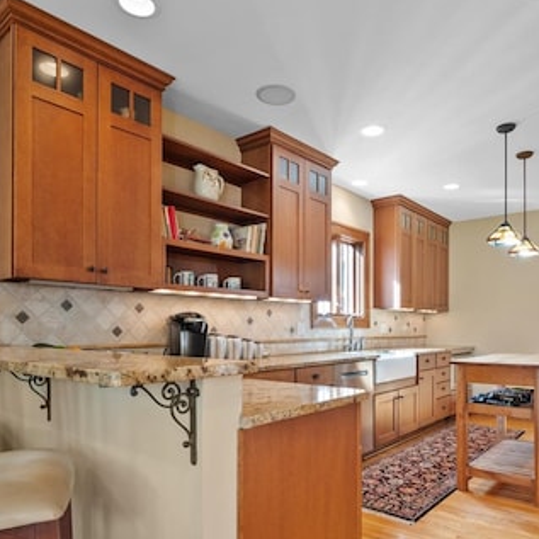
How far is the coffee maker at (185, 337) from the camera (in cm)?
264.3
